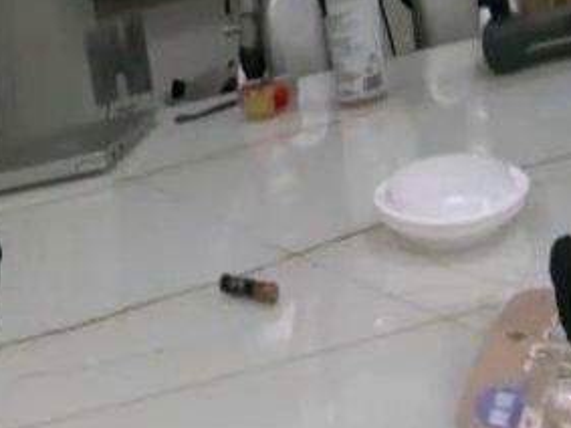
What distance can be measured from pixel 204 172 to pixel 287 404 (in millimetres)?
364

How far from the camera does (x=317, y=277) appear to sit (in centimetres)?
41.8

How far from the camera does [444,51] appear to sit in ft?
2.821

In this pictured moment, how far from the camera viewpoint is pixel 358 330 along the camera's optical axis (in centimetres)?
35.7

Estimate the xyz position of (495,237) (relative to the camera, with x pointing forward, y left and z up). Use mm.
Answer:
(414, -125, -11)

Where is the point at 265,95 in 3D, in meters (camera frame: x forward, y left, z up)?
(0.774, 0.026, 0.103)

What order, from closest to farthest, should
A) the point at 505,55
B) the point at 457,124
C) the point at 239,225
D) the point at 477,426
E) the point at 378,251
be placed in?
the point at 477,426
the point at 378,251
the point at 239,225
the point at 457,124
the point at 505,55

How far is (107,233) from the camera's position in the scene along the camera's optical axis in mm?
570

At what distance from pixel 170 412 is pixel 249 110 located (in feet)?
1.602

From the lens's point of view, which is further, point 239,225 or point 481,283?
point 239,225

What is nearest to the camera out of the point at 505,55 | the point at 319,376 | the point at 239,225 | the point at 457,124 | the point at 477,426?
the point at 477,426

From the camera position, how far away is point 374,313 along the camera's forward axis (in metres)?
0.368

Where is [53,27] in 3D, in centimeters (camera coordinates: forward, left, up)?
(266.5, 97.7, 58.8)

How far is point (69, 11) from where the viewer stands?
8.642 ft

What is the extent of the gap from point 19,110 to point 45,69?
0.669 ft

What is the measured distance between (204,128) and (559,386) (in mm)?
582

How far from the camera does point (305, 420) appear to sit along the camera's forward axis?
303 millimetres

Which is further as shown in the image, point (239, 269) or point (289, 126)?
point (289, 126)

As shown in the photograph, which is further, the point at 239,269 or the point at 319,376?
the point at 239,269

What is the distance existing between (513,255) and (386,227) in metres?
0.092

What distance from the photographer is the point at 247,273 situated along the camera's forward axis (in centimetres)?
44.2

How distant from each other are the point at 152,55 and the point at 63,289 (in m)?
2.260

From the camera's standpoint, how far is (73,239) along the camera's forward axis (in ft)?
1.890
